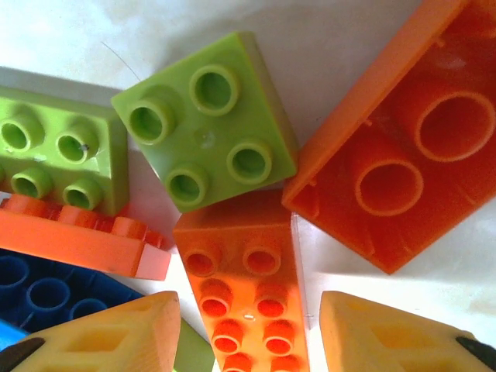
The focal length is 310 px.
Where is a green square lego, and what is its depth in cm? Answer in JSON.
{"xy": [207, 120], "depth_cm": 6.4}
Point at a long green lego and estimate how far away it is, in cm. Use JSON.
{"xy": [195, 356], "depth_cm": 12.3}
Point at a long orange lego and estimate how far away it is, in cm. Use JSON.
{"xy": [73, 235], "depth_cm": 8.0}
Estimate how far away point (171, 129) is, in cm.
6.5
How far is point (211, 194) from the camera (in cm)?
7.2
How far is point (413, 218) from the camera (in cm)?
6.7
